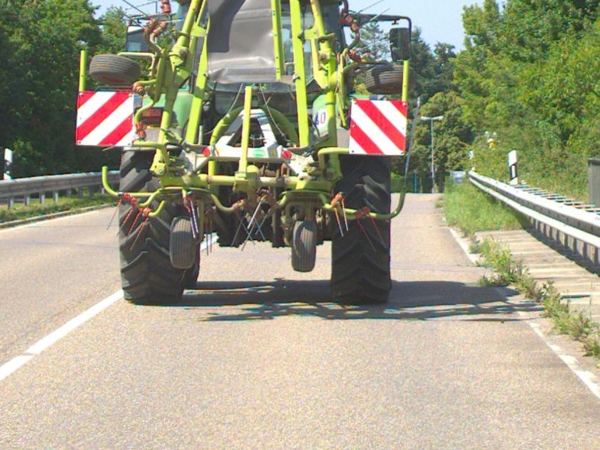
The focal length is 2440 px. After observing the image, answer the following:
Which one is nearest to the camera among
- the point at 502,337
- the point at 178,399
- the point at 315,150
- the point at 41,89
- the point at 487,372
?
the point at 178,399

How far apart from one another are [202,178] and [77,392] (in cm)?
471

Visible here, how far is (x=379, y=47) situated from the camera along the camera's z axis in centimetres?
1876

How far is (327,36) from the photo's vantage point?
61.9ft

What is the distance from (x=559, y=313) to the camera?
20174 mm

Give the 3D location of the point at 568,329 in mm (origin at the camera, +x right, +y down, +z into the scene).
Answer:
(2014, 782, 18309)

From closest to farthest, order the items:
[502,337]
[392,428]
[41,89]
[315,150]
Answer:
[392,428], [502,337], [315,150], [41,89]

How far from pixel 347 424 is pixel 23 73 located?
60.4m

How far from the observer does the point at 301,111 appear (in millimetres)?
20510

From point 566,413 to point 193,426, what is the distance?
6.65ft

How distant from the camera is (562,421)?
12810 mm

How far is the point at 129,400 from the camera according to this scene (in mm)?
13828

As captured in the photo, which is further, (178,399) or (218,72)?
(218,72)

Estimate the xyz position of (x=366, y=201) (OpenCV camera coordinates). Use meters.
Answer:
(0.50, -0.18, 18.25)

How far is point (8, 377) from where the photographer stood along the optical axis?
15.1 meters

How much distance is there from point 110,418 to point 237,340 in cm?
469

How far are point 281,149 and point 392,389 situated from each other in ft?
15.6

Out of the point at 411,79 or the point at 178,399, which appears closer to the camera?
the point at 178,399

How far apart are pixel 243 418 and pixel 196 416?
329mm

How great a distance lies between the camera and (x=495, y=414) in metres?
13.2

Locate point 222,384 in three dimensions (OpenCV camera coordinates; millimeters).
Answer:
(-462, 951, 14645)

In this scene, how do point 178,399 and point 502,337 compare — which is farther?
point 502,337

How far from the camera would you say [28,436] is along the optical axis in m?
12.2
